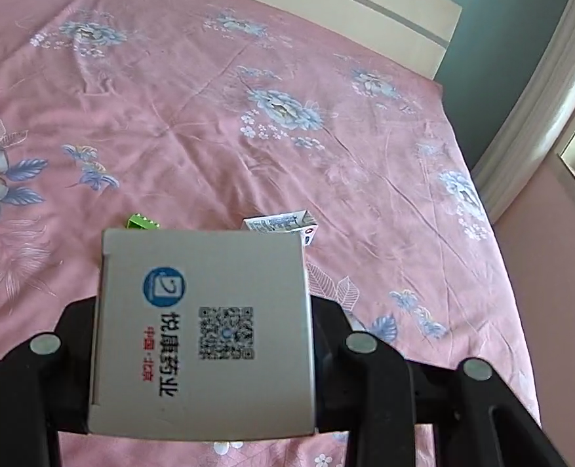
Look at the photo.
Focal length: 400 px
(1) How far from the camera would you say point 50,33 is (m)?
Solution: Roughly 0.871 m.
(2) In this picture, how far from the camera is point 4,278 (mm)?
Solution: I'd say 400 mm.
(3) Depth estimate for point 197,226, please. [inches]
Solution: Approximately 24.2 in.
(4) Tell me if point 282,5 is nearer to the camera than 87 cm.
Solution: Nope
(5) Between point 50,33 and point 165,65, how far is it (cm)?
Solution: Approximately 35.5 cm.
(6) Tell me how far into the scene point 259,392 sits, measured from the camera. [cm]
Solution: Approximately 7.0 cm.
